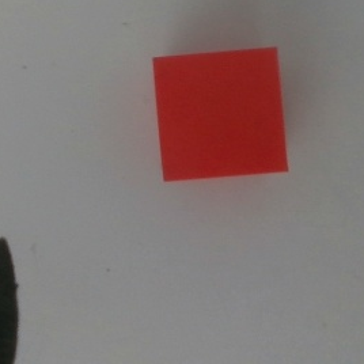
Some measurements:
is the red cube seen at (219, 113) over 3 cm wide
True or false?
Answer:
true
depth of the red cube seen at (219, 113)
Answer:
23.9 cm
